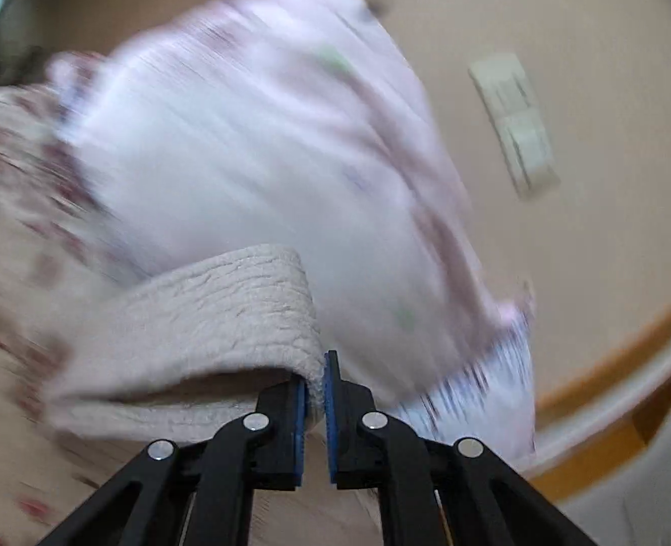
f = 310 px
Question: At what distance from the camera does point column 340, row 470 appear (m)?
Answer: 0.062 m

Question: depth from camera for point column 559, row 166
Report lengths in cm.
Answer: 37.0 cm

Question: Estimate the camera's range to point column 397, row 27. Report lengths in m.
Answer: 0.303 m

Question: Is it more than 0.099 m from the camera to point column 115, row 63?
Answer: yes

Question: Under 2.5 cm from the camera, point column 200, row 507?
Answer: no

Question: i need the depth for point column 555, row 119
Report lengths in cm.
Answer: 34.0 cm

